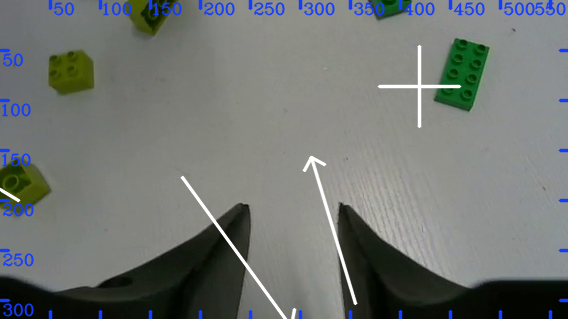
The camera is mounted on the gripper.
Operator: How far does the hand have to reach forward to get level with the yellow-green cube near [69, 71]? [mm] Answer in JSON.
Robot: {"estimate_mm": 209}
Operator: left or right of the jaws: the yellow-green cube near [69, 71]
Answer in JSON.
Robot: {"estimate": "left"}
